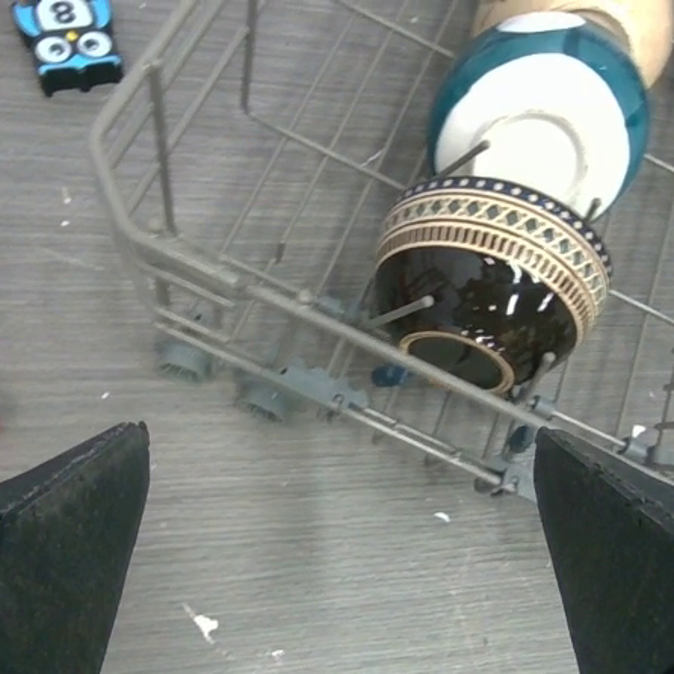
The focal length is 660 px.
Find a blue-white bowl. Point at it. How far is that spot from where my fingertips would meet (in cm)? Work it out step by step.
Where the fingertips would meet: pixel (339, 445), depth ≈ 14.9 cm
Blue-white bowl: pixel (540, 94), depth ≈ 29.5 cm
Ahead = object depth - fingertip depth = 29.5 - 14.9 = 14.6 cm
Right of the fingertips ≈ 8.9 cm
Down from the fingertips ≈ -14.2 cm
Distance = √(ahead² + right² + down²) = √(14.6² + 8.9² + (-14.2)²) = 22.2 cm
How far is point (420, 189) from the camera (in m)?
0.28
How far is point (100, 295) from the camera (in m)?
0.36
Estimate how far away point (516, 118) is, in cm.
30.1
